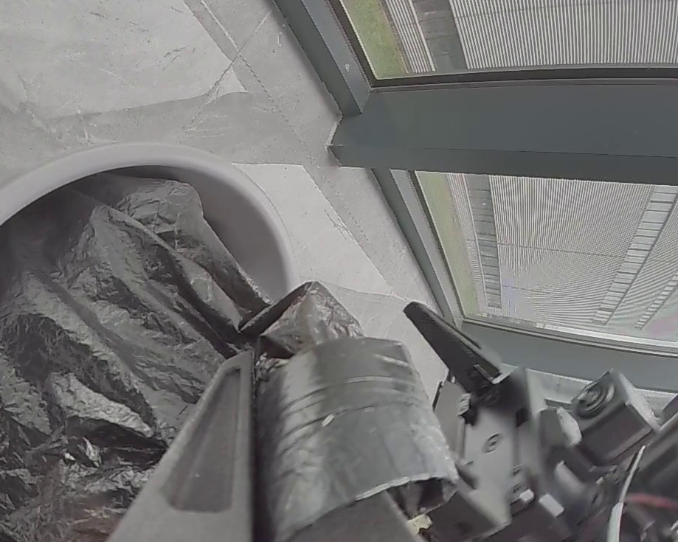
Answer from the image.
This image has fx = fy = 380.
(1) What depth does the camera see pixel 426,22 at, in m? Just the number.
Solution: 0.498
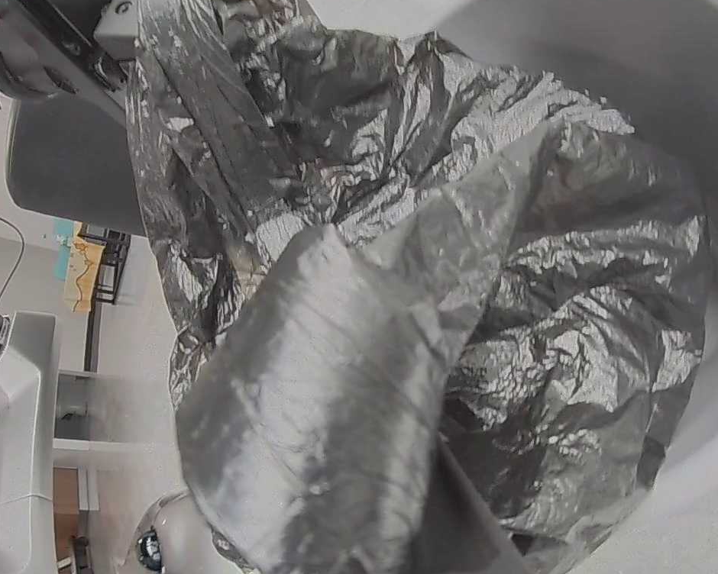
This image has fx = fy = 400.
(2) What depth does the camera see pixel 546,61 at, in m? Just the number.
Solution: 0.164
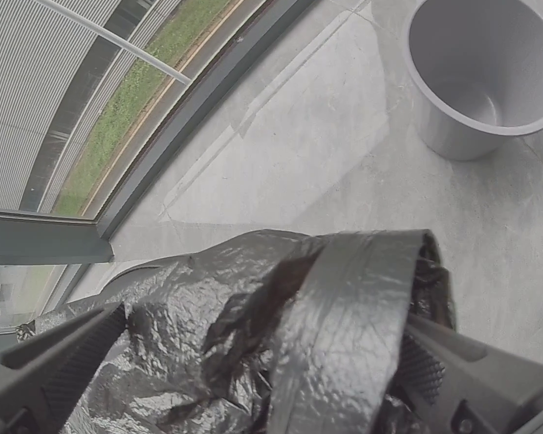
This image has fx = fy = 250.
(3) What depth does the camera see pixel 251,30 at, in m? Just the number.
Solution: 0.540
